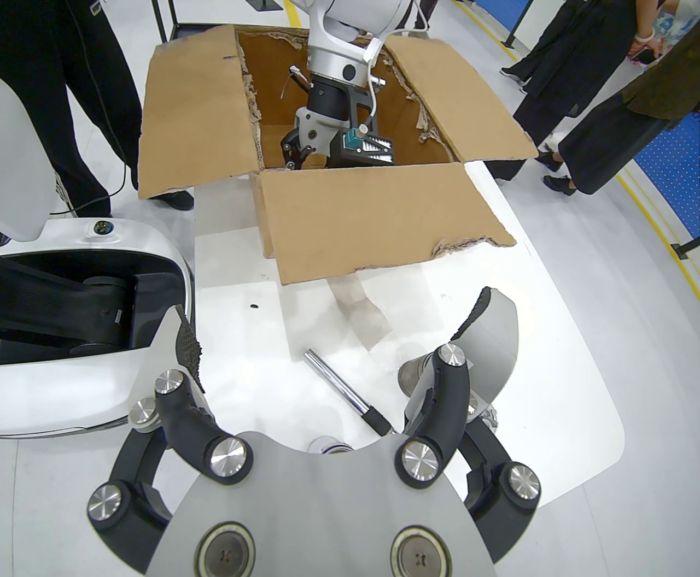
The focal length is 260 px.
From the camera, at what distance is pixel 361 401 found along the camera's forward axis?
0.32m

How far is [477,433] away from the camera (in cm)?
8.0

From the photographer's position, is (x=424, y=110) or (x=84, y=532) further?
(x=84, y=532)

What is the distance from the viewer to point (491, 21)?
281.9 cm

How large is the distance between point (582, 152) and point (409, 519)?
6.751 ft

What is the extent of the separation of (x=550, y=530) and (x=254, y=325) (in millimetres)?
1351

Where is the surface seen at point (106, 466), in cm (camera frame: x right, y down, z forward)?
(-67.1, 54.2, 70.6)

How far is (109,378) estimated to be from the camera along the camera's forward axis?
578 mm

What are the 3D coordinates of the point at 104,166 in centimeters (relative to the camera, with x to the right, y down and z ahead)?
(-111.3, -54.0, 118.7)

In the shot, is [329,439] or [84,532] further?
[84,532]

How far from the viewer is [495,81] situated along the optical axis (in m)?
2.27

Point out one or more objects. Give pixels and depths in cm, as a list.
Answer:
- metal rod [339, 384]: 32.1 cm

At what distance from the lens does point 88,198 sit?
84.4cm

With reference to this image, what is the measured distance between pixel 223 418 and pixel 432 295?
32.5 centimetres

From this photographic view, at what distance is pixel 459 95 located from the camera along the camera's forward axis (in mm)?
361

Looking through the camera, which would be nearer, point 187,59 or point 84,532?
point 187,59

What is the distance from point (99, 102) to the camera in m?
0.70

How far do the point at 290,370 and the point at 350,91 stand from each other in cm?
33.3
